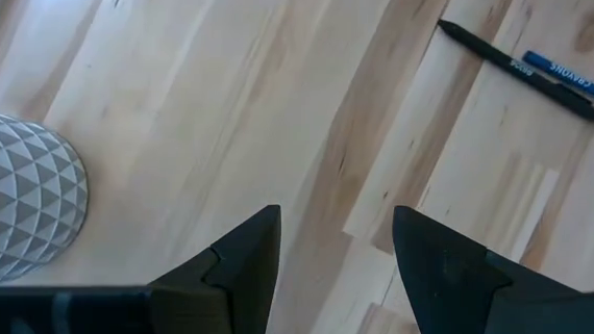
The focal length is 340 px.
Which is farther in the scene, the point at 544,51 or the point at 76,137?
the point at 76,137

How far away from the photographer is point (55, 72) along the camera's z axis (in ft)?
0.958

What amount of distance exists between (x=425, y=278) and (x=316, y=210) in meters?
0.184

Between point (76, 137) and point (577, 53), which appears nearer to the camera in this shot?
point (577, 53)

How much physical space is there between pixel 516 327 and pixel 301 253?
21.9cm

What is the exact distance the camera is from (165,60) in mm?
282

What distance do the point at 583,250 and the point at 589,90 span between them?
121 mm

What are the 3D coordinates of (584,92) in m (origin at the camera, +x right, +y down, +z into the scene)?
(0.220, -0.057, 0.245)

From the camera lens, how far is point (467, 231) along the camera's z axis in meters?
0.252

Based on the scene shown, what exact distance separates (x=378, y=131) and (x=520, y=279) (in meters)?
0.209

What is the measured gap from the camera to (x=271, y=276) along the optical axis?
94 mm

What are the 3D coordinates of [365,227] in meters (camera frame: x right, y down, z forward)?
(0.053, 0.047, 0.260)

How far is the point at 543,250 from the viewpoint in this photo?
245 mm

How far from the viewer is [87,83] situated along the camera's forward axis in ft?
0.947

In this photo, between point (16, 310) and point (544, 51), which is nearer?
point (16, 310)

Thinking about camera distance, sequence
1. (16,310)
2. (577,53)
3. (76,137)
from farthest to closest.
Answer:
(76,137) > (577,53) > (16,310)

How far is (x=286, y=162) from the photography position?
0.882 ft

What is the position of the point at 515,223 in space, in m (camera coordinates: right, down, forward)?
(0.166, 0.043, 0.248)

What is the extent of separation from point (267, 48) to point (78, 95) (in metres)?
0.164

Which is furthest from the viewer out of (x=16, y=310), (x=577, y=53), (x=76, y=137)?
(x=76, y=137)

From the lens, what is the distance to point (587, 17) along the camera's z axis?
24.7 centimetres

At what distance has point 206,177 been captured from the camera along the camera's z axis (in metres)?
0.275

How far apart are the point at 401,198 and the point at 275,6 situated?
7.26 inches
